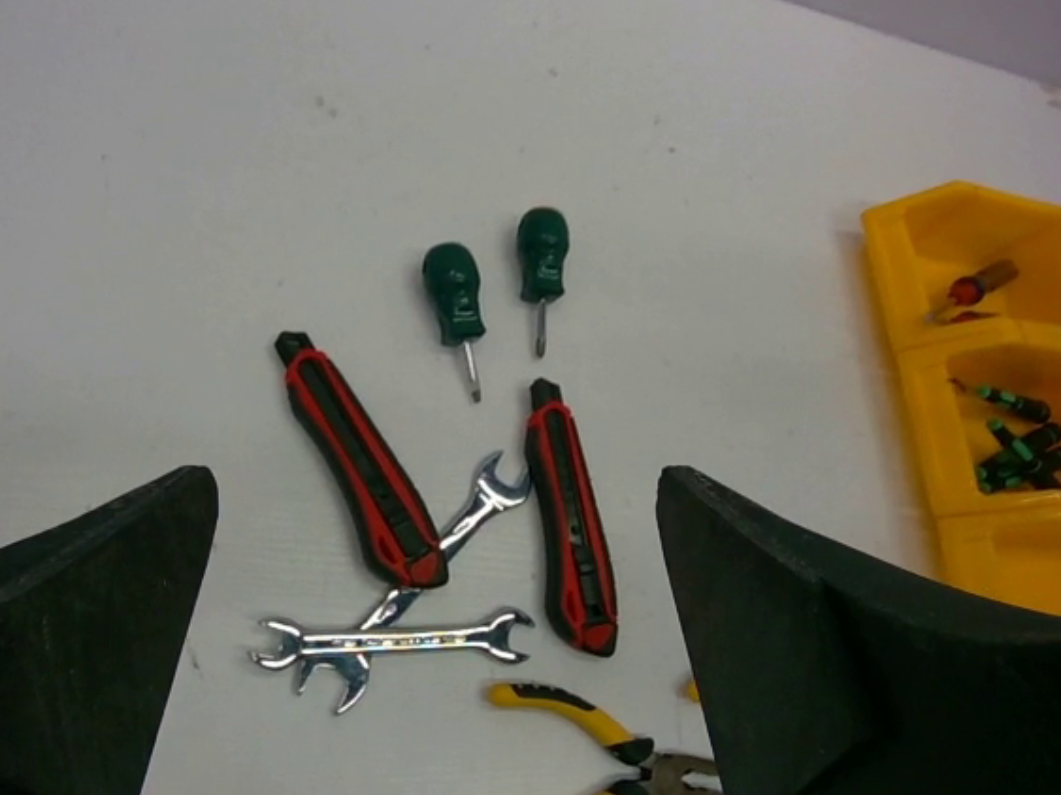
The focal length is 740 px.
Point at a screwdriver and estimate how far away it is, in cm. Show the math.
Location: (543, 240)
Opposite edges: (542, 208), (542, 356)
Apparent span = 356 − 208 = 148 px
Real span ≈ 9.4 cm
Depth = focal length × real span / apparent span = 740 × 9.4 / 148 = 47.0 cm
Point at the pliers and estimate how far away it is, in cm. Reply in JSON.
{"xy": [660, 767], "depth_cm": 38.7}
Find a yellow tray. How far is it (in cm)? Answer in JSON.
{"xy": [941, 234], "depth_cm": 57.9}
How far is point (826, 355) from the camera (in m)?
0.537
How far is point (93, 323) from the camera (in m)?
0.382
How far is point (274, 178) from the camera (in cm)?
44.3
